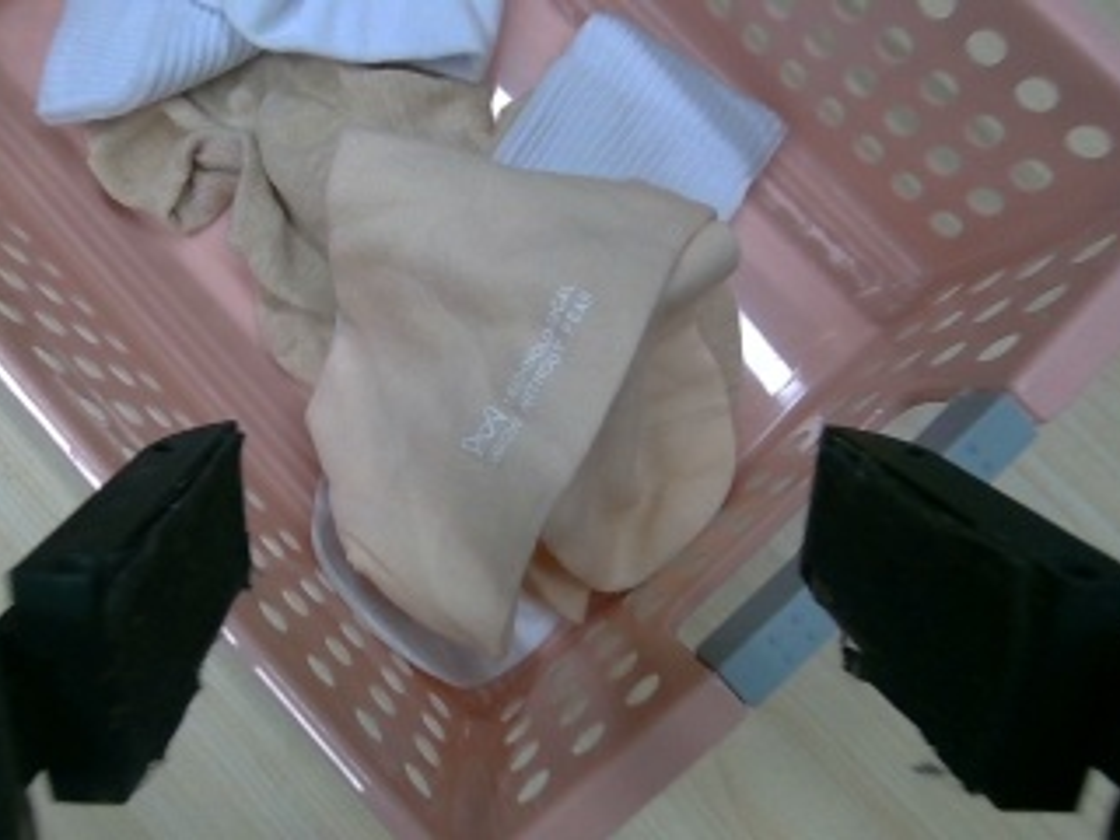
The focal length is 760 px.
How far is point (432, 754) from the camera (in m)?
0.171
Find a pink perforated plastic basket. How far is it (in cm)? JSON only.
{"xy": [971, 236], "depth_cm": 20.5}
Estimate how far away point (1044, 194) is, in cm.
18.0
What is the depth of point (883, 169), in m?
0.213
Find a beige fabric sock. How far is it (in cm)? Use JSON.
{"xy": [505, 271], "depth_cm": 16.6}
